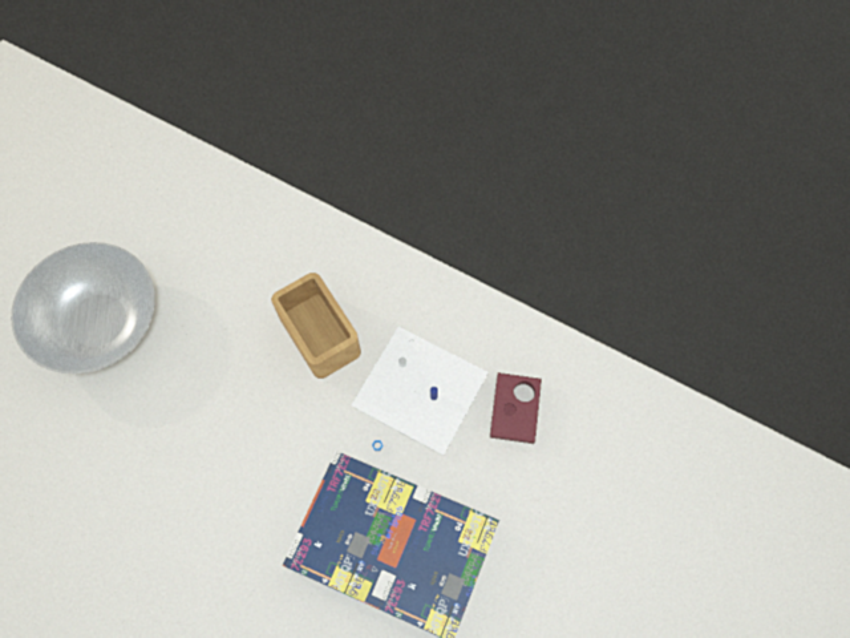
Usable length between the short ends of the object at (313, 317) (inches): 3.8
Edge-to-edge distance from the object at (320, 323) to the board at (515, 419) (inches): 7.0
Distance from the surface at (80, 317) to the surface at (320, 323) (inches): 12.6
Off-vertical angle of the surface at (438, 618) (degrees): 90
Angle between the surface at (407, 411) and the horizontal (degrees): 0
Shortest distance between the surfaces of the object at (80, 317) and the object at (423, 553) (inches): 11.1
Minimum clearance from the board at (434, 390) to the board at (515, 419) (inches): 0.5
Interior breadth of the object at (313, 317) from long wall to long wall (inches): 2.1
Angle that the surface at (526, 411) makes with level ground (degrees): 0
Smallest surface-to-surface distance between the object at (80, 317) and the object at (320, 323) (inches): 5.9
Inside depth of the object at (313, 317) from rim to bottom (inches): 2.1
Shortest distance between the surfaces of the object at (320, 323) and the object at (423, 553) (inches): 4.0
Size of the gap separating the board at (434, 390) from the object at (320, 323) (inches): 1.0
